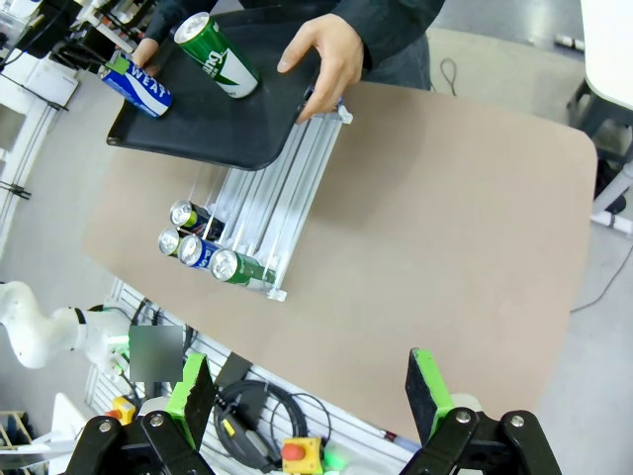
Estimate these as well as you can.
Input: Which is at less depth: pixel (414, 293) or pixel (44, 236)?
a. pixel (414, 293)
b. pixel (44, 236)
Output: a. pixel (414, 293)
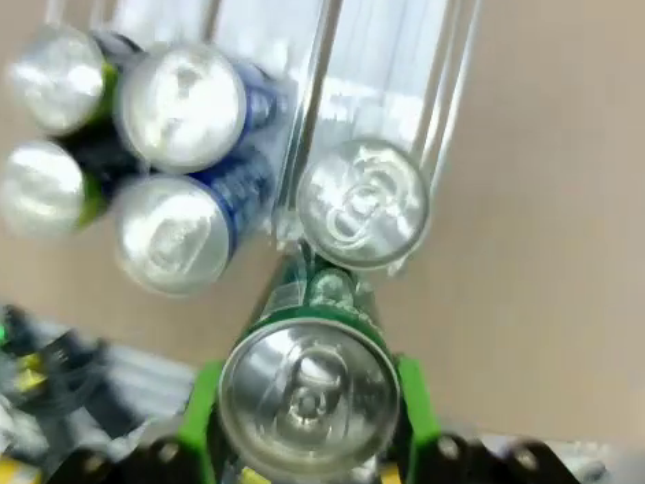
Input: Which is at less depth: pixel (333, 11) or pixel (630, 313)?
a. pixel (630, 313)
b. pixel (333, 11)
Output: b. pixel (333, 11)
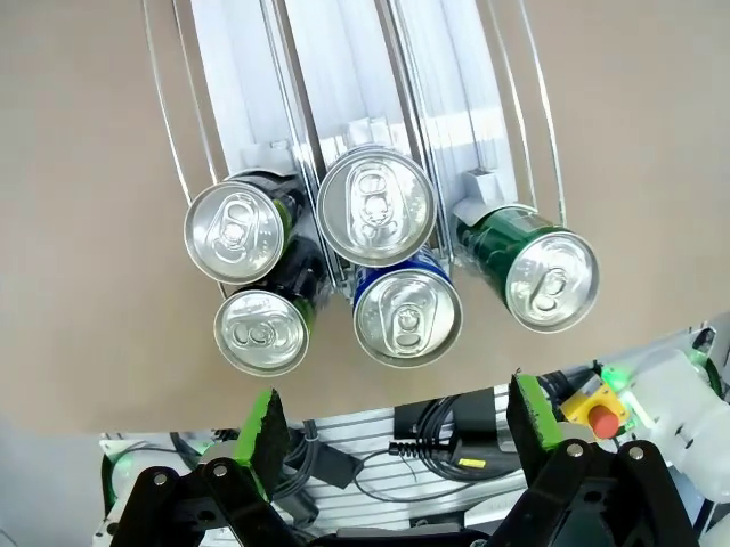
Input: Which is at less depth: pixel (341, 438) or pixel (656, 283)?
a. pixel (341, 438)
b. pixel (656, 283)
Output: b. pixel (656, 283)
